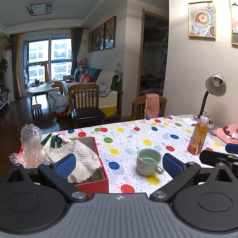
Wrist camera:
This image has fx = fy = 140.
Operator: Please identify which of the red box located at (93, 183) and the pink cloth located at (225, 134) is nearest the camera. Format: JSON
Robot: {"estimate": "red box"}
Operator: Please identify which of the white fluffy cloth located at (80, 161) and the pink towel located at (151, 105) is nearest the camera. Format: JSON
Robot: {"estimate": "white fluffy cloth"}
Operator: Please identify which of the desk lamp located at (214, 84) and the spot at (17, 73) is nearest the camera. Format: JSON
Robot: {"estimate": "desk lamp located at (214, 84)"}
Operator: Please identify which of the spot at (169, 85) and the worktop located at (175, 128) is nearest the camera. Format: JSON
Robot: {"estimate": "worktop located at (175, 128)"}
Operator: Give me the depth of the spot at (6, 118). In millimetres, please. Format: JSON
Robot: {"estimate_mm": 2413}
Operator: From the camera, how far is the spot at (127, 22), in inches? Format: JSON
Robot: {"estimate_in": 74.5}
